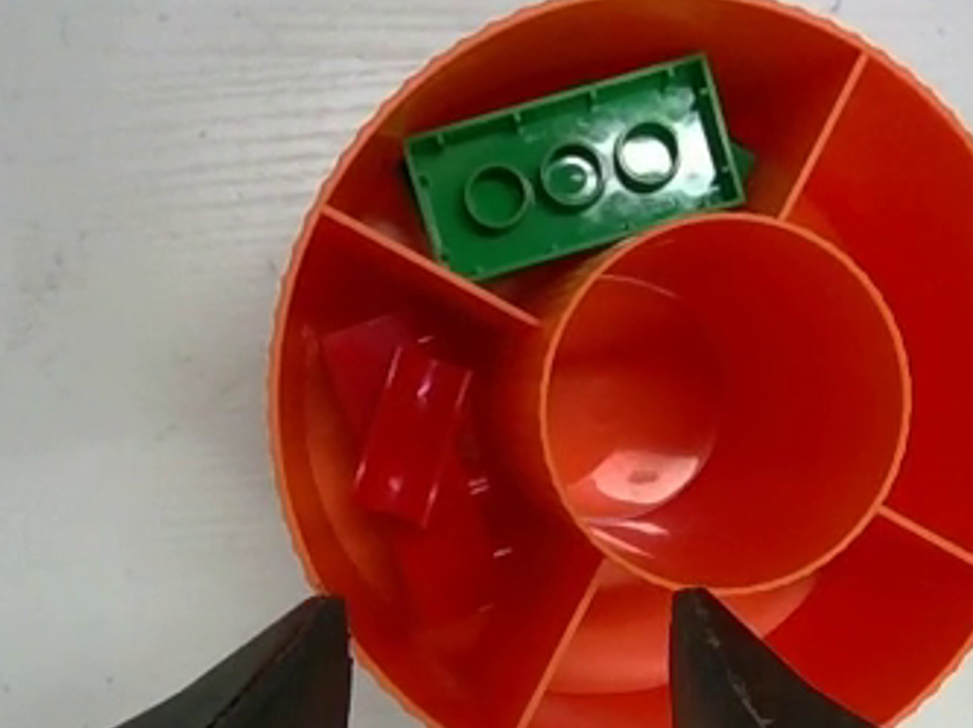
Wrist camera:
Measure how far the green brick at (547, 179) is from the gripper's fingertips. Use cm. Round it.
roughly 11 cm

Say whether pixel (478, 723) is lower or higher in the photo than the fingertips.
lower

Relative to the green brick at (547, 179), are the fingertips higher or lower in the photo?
lower

